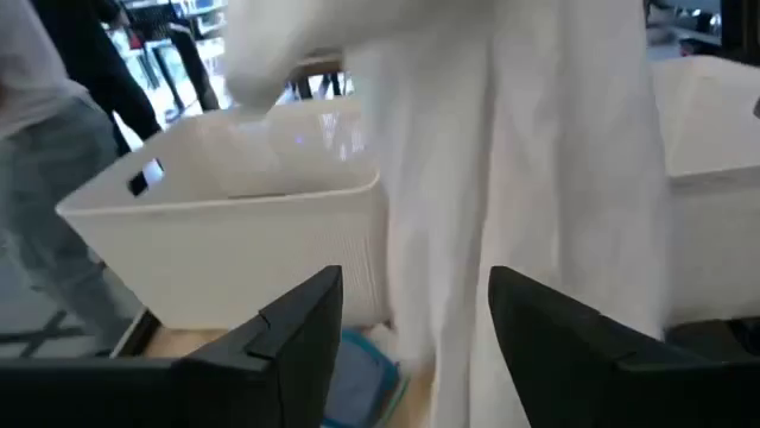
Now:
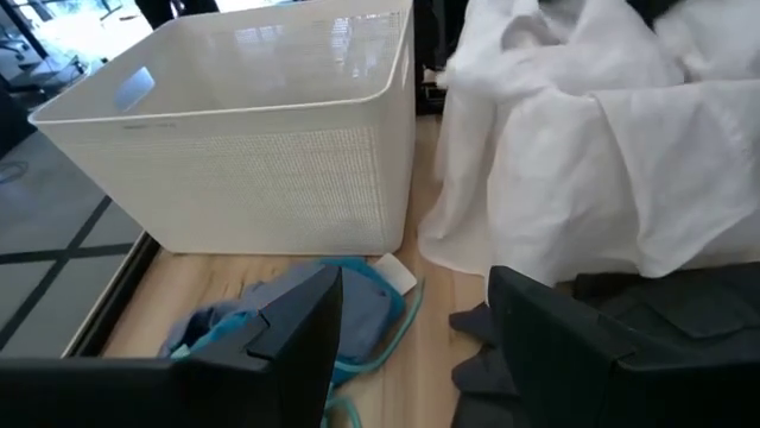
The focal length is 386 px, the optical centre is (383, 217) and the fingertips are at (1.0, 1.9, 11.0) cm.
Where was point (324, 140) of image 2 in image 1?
[322, 228]
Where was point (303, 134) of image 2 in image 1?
[302, 222]
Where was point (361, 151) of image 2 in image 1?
[355, 236]
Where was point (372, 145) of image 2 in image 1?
[364, 231]
